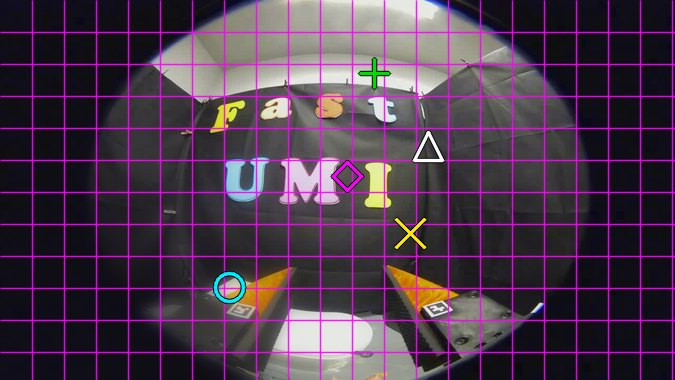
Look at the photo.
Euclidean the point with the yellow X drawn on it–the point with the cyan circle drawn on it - 1.069 m
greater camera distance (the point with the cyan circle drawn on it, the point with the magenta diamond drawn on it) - The point with the magenta diamond drawn on it
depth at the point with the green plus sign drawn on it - 1.103 m
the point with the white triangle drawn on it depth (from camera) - 0.999 m
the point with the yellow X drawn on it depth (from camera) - 0.982 m
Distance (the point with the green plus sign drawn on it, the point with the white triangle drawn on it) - 0.902 m
